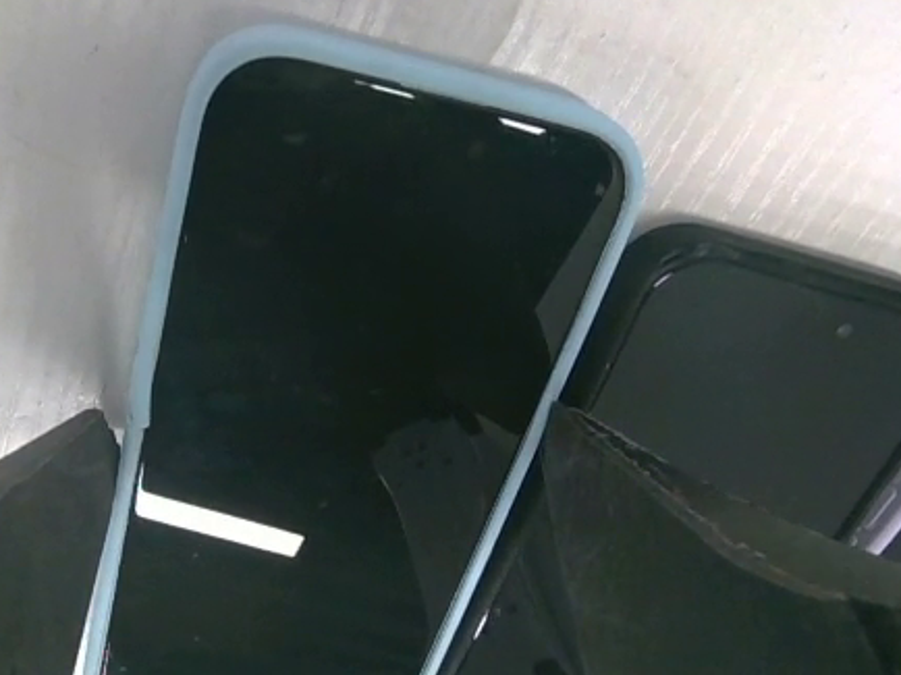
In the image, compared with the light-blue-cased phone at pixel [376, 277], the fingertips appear lower.
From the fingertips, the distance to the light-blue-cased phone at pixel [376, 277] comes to 3.0 cm.
